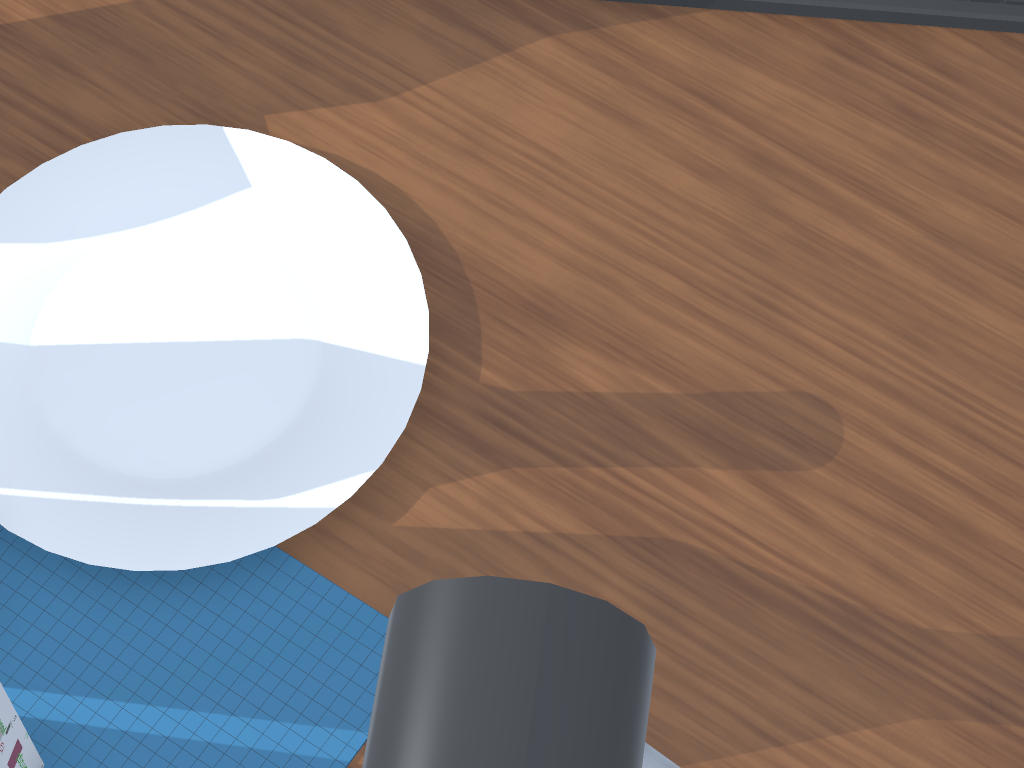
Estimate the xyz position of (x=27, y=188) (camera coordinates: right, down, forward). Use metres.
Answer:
(-0.252, -0.102, 1.270)

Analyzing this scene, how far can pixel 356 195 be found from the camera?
126.5 cm

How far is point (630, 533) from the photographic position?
1.189m

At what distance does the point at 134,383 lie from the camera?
48.26 inches

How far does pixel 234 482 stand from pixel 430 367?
0.385ft

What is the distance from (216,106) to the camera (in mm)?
1314

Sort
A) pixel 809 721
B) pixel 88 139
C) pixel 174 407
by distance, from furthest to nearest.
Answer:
pixel 88 139, pixel 174 407, pixel 809 721

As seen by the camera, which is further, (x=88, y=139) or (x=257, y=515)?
(x=88, y=139)

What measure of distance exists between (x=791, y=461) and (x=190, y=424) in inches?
11.74

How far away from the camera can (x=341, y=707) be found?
1.145 metres

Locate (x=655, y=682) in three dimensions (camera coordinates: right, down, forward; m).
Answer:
(0.068, 0.141, 1.152)

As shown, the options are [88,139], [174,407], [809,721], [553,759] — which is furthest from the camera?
[88,139]

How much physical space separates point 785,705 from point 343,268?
0.317 meters

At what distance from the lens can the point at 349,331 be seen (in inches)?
48.56

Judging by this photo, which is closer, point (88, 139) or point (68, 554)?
point (68, 554)

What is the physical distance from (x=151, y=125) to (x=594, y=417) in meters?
0.295

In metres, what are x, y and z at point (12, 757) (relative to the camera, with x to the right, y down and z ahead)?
(-0.222, 0.166, 1.085)

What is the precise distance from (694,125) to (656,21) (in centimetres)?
7.1

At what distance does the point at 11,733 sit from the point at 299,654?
14.8 cm

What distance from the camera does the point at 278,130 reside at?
1306 millimetres

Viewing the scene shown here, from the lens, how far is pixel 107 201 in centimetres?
127.1

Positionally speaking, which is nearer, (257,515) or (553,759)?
(553,759)

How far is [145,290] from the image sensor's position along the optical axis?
125.2 centimetres
